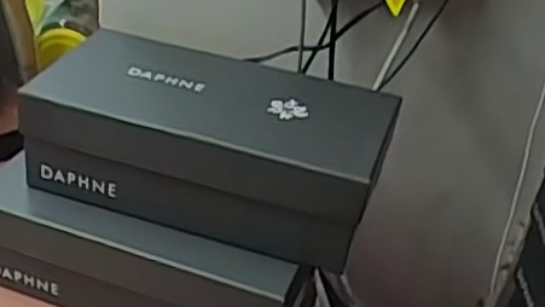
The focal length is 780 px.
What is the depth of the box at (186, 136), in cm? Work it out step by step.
Endpoints: (18, 99), (375, 184)
True size ~ 33.1 cm
Size in pixels = sqrt((375 - 18)**2 + (184 - 99)**2) = 367 px
Distance from the camera = focal length * true size / size in pixels = 780 * 33.1 / 367 = 70.3 cm
